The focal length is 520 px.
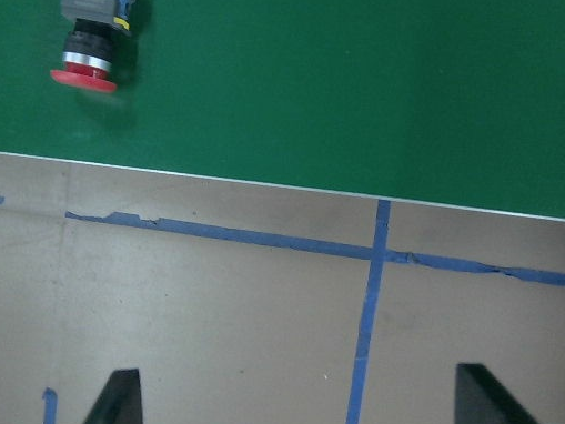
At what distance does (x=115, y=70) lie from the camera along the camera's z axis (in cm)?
32.3

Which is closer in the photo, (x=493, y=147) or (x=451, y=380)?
(x=493, y=147)

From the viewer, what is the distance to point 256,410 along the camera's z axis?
1.397 ft

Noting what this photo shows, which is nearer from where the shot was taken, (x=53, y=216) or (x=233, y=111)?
(x=233, y=111)

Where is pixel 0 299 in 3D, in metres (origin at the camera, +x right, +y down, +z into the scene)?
(-0.232, 0.072, 0.416)

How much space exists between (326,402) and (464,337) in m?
0.120

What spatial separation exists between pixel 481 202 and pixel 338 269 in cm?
12.6

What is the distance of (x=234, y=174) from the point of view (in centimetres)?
32.8

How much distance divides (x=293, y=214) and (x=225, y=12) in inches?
6.32

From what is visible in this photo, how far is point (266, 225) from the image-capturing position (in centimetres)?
40.7

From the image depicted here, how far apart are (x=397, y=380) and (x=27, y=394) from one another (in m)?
0.305

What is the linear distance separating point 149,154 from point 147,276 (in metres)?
0.126

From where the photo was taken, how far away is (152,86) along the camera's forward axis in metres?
0.324

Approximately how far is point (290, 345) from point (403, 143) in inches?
7.46

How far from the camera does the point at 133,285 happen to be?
0.414m

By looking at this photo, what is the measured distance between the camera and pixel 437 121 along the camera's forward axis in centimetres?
32.4

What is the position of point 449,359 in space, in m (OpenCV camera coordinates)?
(0.131, 0.116, 0.419)

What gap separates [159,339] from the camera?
419mm

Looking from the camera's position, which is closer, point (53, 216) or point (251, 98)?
point (251, 98)

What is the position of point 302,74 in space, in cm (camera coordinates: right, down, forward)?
(1.3, -8.6, 32.2)

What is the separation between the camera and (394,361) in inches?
16.53
